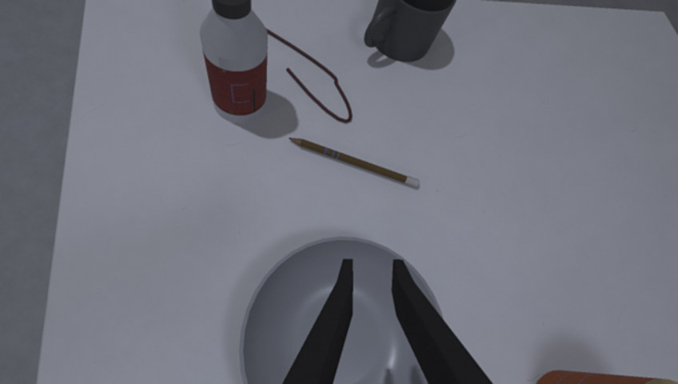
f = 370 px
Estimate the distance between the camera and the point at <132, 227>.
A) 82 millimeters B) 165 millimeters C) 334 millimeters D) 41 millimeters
C)
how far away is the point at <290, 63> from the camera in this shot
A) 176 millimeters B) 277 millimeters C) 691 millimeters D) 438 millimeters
D)
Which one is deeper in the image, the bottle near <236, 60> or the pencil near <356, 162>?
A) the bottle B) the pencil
B)
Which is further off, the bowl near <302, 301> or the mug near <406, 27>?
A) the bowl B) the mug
B)
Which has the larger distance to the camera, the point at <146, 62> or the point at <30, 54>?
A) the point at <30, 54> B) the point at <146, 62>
A)
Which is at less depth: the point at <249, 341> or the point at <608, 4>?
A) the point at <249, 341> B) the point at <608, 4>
A)
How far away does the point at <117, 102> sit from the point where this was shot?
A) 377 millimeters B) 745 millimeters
A)
